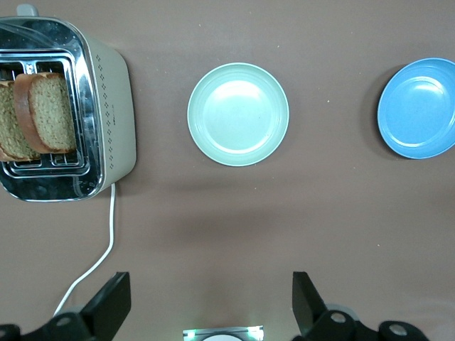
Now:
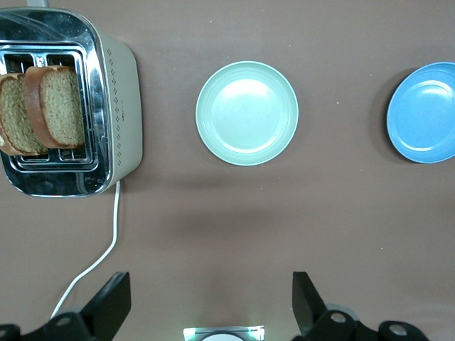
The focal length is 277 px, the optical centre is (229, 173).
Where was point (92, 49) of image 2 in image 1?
[81, 55]
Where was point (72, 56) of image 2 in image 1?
[61, 63]
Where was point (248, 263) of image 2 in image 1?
[245, 263]
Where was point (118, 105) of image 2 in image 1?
[108, 109]
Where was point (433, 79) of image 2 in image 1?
[422, 75]
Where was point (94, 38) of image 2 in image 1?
[82, 44]
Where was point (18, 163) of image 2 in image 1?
[12, 169]
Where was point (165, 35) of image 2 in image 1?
[155, 40]
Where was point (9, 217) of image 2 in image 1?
[7, 223]
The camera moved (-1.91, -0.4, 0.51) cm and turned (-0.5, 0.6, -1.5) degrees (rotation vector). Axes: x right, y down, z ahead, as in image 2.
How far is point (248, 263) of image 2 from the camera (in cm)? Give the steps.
In image 1: (245, 263)
Lens distortion: small
Without the rotation = (245, 263) rotated by (0.5, -0.6, 1.5) degrees = (240, 261)
Parallax in x = 240 - 248 = -8 px, too small to triangulate
Depth ≈ 63.4 cm
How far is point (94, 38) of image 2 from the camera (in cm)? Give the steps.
In image 1: (82, 44)
Lens distortion: small
Without the rotation = (82, 44) rotated by (0.5, -0.6, 1.5) degrees = (81, 36)
Parallax in x = 81 - 94 = -13 px
Pixels from centre = 81 - 229 = -148 px
Depth = (focal length * move right - pixels from centre * move ahead) / parallax = (277 * (-1.91) - (-148) * 0.51) / (-13) = (-529.07 - (-75.48)) / (-13) = -453.59 / (-13) = 34.9 cm
